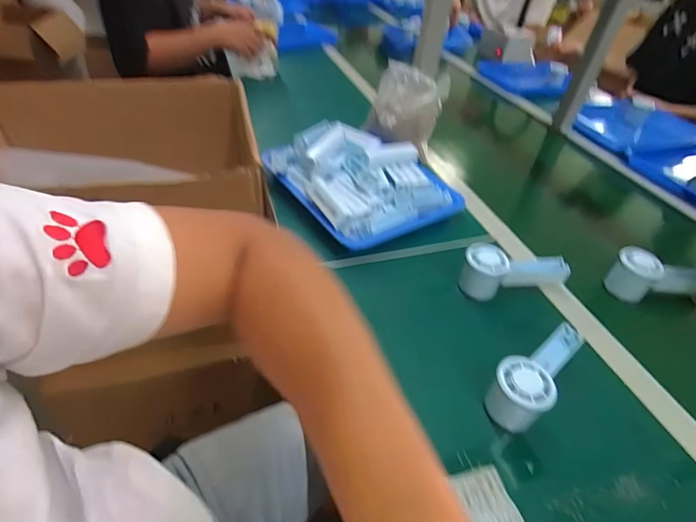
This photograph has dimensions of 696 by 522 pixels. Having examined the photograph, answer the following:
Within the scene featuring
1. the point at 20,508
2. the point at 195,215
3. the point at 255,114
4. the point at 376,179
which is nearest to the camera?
the point at 20,508

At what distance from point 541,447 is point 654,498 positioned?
0.349ft

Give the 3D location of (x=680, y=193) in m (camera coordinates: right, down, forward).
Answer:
(0.711, -0.144, 0.854)

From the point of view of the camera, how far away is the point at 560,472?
40.3 cm

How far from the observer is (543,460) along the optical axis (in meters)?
0.411

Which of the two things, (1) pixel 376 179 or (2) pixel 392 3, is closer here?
(1) pixel 376 179

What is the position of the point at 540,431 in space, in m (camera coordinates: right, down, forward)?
(0.209, 0.185, 0.435)

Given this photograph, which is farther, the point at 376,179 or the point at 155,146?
the point at 155,146

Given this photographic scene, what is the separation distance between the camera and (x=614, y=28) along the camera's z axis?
885 mm

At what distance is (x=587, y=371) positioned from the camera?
0.507 metres

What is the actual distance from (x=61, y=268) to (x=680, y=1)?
201.2 centimetres

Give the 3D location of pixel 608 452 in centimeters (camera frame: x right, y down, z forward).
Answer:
(27.7, 20.4, 42.6)

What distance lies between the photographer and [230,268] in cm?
26.1

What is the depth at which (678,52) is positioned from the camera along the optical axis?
142.5 cm

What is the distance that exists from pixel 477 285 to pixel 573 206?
1.451 m

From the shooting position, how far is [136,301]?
8.71 inches

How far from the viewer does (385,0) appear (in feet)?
6.712

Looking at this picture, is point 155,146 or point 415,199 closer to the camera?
point 415,199

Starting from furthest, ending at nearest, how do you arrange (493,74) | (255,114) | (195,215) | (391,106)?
1. (493,74)
2. (255,114)
3. (391,106)
4. (195,215)

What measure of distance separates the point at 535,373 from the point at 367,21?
2.055m

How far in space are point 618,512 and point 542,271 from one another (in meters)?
0.294

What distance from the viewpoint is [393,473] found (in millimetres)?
192

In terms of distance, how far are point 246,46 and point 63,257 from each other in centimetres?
116.8
